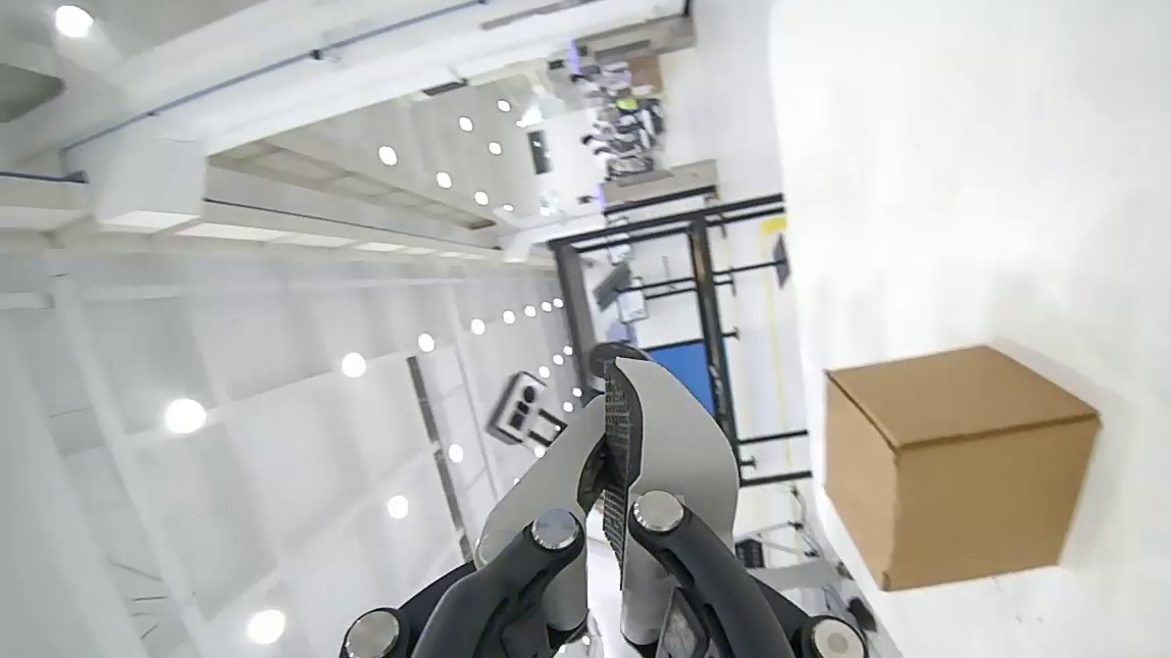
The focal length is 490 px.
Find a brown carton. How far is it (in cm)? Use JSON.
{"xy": [954, 457], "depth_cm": 17.9}
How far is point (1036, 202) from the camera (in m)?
0.182
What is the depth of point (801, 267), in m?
0.523
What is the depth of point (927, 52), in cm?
23.1
